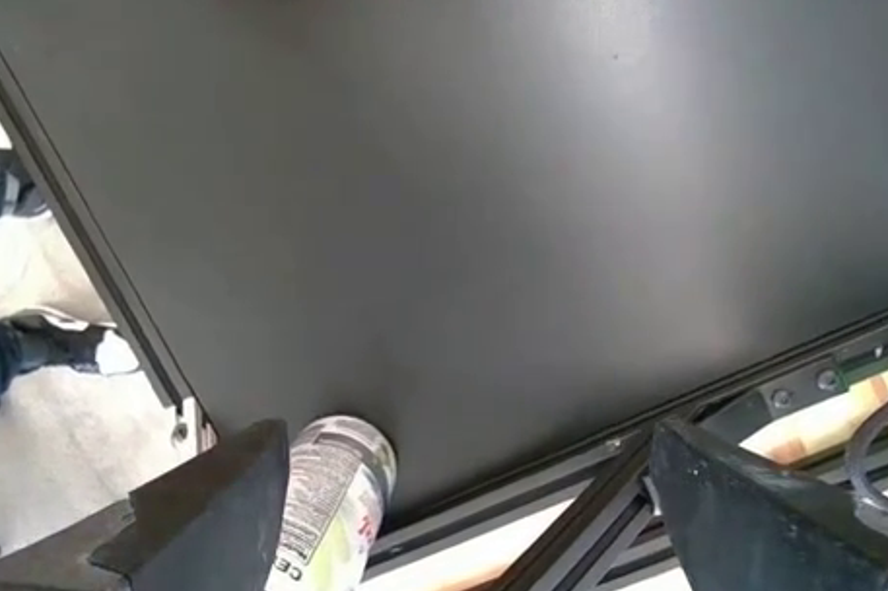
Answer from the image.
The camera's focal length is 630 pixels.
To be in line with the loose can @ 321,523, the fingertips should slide 0.042 m left.
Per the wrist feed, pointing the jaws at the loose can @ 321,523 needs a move down.
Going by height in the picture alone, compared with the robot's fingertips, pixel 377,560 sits lower.
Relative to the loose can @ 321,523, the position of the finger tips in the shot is higher.
